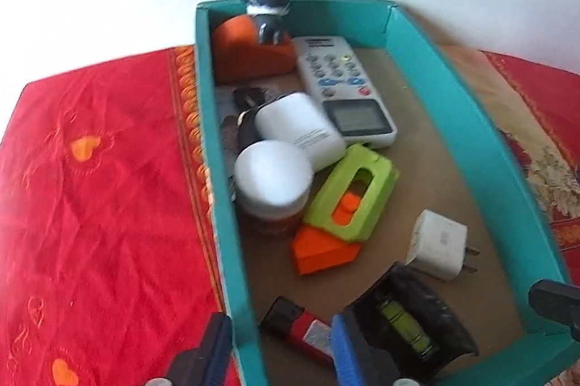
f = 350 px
- If the image were wrongly displayed as its mirror image, which way would one look from the white charger plug to find the white-lidded jar, left or right?
(A) left (B) right
- (B) right
- If this photo were flipped upside down, would the white-lidded jar appear below the remote?
(A) yes (B) no
- (B) no
- If the black level were knocked straight sideways toward the closer of the photo's left and right edges, which edge would it head for, right or left?
(A) left (B) right
- (B) right
- If I want a cropped picture showing the white charger plug without the white-lidded jar, should I cut from the right or left side?
(A) right (B) left
- (B) left
- If the camera were centred on the black level and should pan to centre the red lighter, which pan direction would be an error, right or left?
(A) right (B) left
- (A) right
